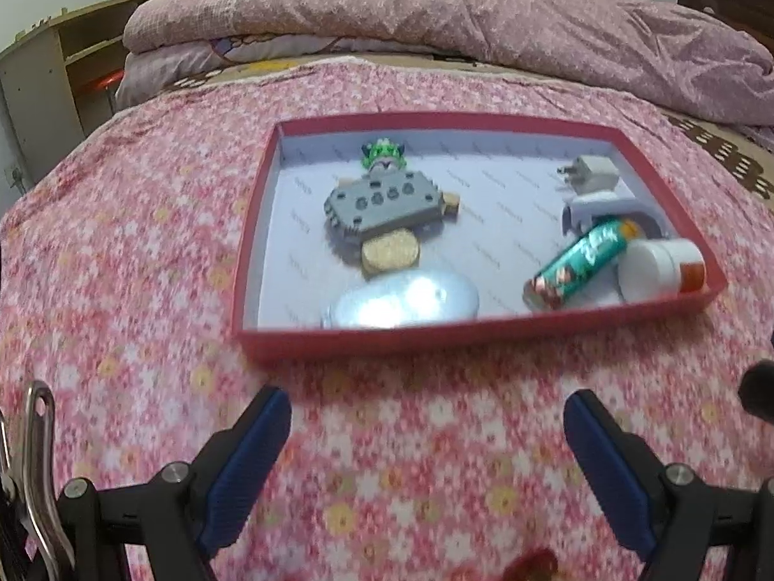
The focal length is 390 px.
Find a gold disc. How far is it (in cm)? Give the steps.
Pixel: (391, 251)
Endpoints: (360, 260), (420, 245)
Span in pixels = √((420 − 360)² + (260 − 245)²) = 62 px
True span ≈ 3.3 cm
Distance = focal length × true span ÷ span in pixels = 390 × 3.3 ÷ 62 = 20.8 cm
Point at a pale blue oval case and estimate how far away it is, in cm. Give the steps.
Pixel: (403, 303)
Endpoints: (333, 306), (477, 291)
Span in pixels = √((477 − 333)² + (306 − 291)²) = 145 px
True span ≈ 7.0 cm
Distance = focal length × true span ÷ span in pixels = 390 × 7.0 ÷ 145 = 18.8 cm
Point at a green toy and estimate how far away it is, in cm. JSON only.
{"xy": [382, 155], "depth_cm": 24.5}
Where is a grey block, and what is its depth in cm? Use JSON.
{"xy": [384, 205], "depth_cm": 21.4}
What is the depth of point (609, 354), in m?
0.193
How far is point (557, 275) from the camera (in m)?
0.201
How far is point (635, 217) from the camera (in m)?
0.211
